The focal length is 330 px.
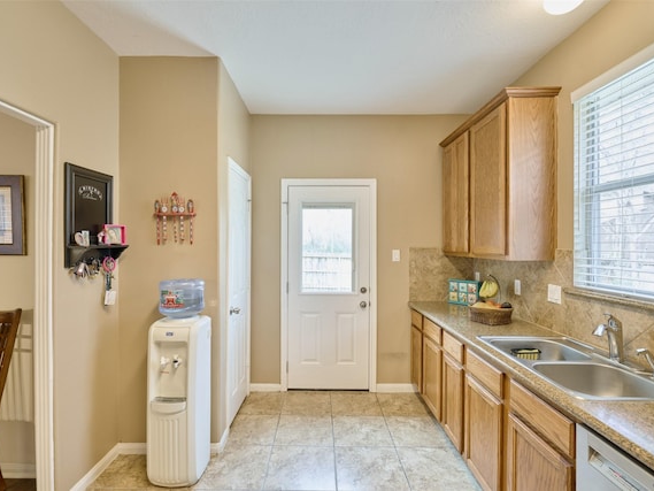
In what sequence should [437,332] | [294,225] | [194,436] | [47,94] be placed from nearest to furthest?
[47,94], [194,436], [437,332], [294,225]

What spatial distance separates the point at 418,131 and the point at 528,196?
1429 millimetres

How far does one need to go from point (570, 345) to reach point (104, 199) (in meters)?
2.94

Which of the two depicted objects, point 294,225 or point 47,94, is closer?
point 47,94

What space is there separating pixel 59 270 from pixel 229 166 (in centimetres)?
125

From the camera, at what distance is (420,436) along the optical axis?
8.23ft

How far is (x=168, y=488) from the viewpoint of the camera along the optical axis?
1.91 metres

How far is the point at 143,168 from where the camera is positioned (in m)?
2.20

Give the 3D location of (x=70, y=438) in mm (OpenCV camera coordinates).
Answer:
(-1459, 1097, 1799)

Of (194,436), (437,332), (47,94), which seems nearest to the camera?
(47,94)

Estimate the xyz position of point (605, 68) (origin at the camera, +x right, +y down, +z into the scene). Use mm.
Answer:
(1486, -948, 1795)

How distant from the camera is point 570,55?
204 centimetres

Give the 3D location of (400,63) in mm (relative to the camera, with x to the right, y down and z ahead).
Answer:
(520, -1294, 2336)

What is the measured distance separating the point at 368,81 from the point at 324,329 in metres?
2.26

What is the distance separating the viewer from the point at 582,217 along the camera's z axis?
6.40 ft

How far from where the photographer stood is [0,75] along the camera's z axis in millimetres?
1370

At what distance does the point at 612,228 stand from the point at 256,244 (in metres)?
2.63

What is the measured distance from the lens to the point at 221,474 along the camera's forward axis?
204cm

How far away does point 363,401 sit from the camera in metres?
3.03

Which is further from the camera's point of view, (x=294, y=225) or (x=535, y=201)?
(x=294, y=225)

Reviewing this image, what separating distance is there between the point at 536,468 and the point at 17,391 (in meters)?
2.81

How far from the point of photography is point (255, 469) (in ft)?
6.87

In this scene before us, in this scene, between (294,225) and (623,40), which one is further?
(294,225)
